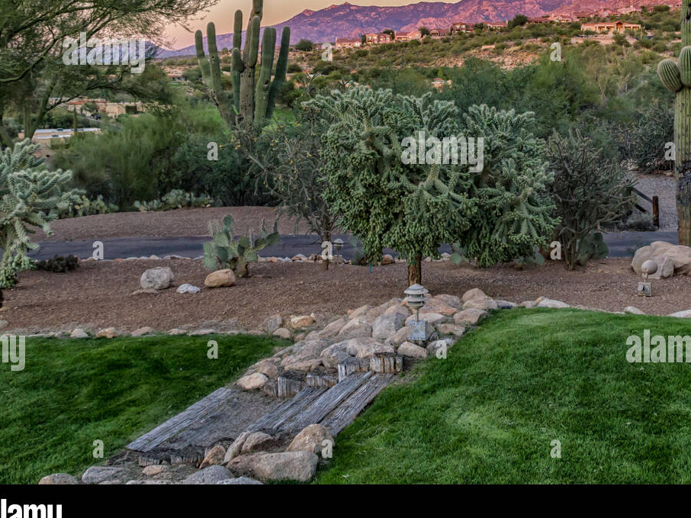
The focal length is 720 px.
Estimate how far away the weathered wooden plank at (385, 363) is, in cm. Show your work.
Endpoints: (369, 363), (402, 363)
Actual size ~ 27.1 cm
Apparent size = 402 - 369 = 33 px
Distance = focal length * actual size / apparent size = 720 * 27.1 / 33 = 591.3 cm
